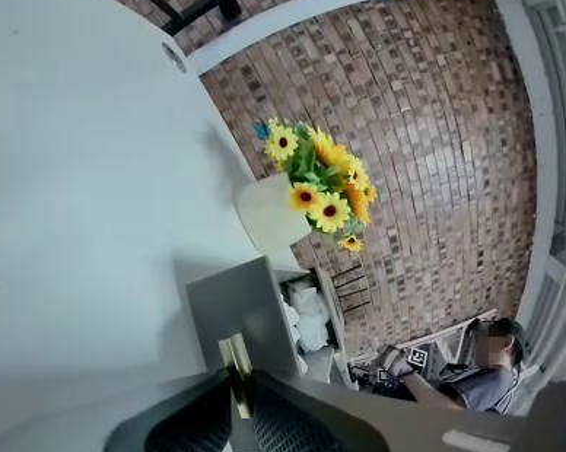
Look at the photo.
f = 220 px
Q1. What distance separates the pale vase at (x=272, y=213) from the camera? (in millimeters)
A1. 272 millimeters

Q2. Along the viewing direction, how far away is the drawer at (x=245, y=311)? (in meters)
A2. 0.120 meters

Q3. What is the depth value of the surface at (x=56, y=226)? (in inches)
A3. 2.7 inches

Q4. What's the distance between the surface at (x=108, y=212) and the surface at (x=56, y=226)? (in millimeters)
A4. 33 millimeters

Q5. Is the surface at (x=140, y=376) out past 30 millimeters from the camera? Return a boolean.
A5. true

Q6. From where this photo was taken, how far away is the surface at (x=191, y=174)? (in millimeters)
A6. 208 millimeters

